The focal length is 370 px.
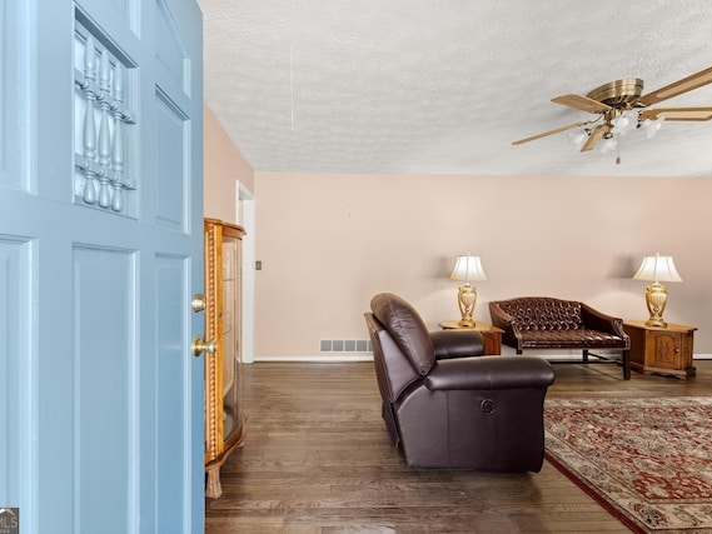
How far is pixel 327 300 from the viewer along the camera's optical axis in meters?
4.75

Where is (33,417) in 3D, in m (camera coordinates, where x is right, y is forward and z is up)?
(-0.44, 0.48, -0.20)

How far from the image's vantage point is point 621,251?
5.03m

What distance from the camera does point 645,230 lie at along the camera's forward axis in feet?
16.6

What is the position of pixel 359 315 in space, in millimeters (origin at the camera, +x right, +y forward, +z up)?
(39, 4776, -629)

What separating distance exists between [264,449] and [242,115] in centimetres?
249

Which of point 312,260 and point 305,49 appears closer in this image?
point 305,49

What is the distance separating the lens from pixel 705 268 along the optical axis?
5092 mm

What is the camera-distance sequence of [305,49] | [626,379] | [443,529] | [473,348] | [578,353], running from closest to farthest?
[443,529], [305,49], [473,348], [626,379], [578,353]

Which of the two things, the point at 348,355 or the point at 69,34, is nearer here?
the point at 69,34

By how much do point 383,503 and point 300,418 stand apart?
1153 mm

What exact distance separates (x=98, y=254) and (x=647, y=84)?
11.0 feet

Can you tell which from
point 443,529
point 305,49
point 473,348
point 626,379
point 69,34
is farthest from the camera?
point 626,379

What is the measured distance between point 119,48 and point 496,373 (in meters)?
2.08

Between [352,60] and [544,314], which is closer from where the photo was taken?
[352,60]

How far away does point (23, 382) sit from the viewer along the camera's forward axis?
469 millimetres

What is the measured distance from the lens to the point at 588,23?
6.41ft

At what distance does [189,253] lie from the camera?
1037 mm

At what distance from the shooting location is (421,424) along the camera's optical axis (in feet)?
6.90

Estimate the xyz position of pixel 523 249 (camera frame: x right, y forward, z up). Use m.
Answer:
(2.20, 4.97, 0.23)

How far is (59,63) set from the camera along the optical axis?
0.53m

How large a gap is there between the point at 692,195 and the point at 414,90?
4.76 meters

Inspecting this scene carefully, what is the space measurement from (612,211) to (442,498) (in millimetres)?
4678
